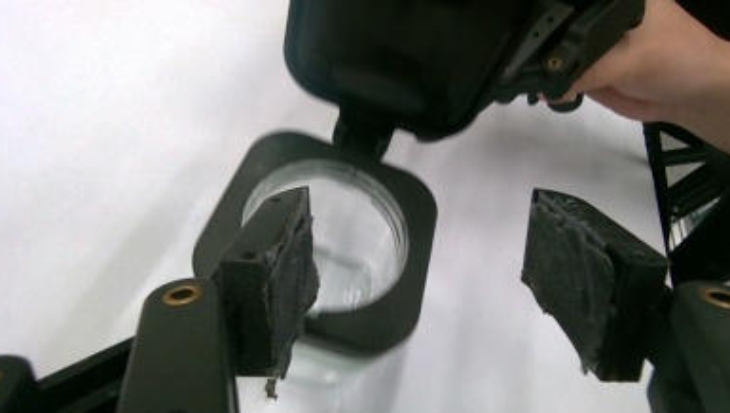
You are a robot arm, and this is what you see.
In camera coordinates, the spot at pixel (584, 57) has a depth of 18.5 cm.
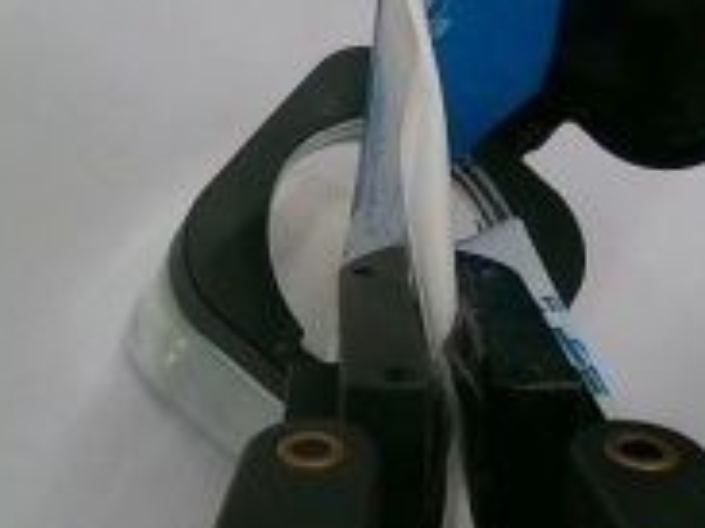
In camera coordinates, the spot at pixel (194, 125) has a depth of 25.0 cm.
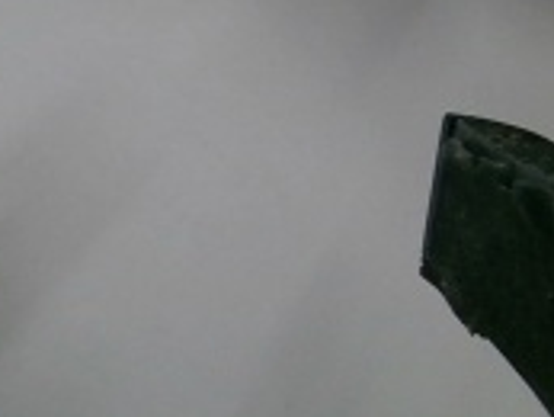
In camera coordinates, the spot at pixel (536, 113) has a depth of 25.8 cm.
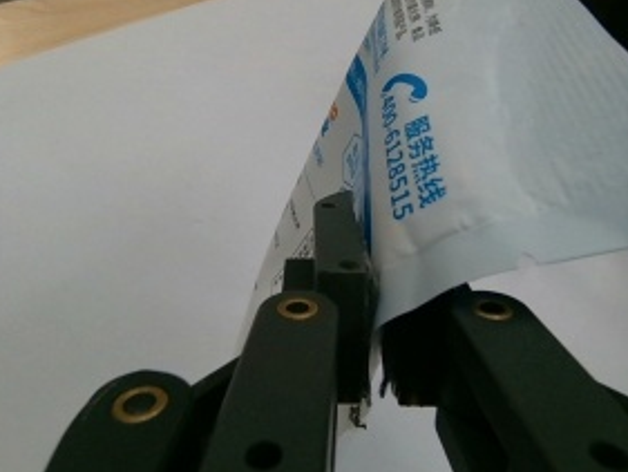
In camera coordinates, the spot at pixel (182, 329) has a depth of 22.4 cm.
